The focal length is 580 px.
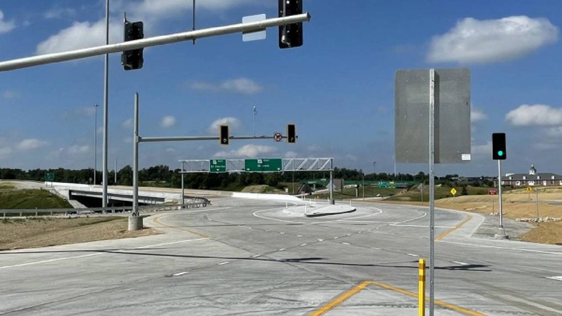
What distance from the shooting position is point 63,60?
1616cm

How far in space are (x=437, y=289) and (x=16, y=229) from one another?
121 feet

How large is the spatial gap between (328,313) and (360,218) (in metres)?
38.9

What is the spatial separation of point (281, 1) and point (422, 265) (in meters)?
8.74

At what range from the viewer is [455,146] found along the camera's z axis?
24.1 ft

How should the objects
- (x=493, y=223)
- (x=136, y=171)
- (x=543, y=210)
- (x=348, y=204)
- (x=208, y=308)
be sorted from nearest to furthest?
(x=208, y=308) → (x=136, y=171) → (x=493, y=223) → (x=543, y=210) → (x=348, y=204)

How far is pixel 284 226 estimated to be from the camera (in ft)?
120

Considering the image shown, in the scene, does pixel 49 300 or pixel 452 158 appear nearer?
pixel 452 158

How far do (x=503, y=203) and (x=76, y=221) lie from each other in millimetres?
55555

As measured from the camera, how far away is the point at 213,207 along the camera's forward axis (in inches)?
2826

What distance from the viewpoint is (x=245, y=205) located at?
74.6m

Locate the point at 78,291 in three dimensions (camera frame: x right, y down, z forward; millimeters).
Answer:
(-3991, 2640, 11276)

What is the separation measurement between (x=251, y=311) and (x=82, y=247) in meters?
14.1

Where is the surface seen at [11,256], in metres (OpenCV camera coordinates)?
(-8.77, 3.21, 18.38)

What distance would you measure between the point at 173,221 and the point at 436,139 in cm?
3660

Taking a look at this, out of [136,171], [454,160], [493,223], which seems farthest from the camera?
[493,223]

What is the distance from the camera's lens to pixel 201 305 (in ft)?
32.7

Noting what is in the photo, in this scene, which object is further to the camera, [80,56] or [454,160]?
[80,56]

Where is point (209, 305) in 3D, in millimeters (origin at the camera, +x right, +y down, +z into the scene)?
(-1237, 2513, 9971)

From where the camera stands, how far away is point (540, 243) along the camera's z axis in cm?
2561

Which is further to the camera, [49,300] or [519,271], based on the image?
[519,271]

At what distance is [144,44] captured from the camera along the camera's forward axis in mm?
15566

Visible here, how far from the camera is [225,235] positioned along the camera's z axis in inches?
1131
